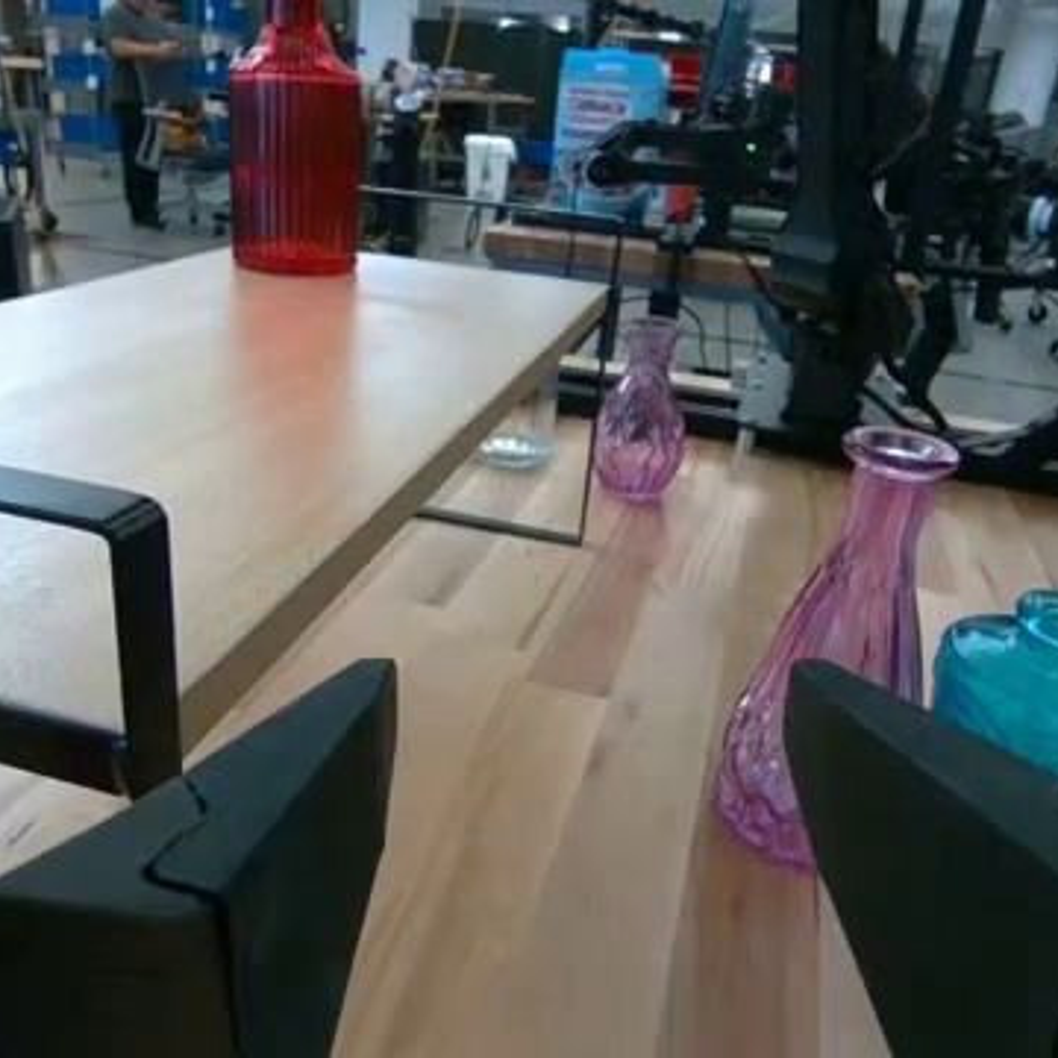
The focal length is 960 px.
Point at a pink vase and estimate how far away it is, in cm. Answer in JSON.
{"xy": [847, 627], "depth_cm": 30.0}
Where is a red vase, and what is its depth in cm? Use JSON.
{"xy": [292, 83], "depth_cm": 40.9}
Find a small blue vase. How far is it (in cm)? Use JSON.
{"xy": [1044, 689], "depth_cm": 28.8}
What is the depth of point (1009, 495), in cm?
68.0
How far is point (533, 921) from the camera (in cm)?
29.6
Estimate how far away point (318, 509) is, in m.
0.211
